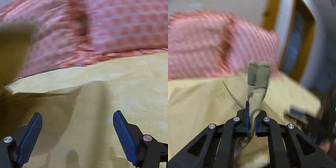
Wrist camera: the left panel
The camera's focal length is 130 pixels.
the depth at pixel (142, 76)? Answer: 28.9 cm
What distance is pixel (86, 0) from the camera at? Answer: 47.1 cm
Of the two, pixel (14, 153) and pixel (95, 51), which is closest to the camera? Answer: pixel (14, 153)
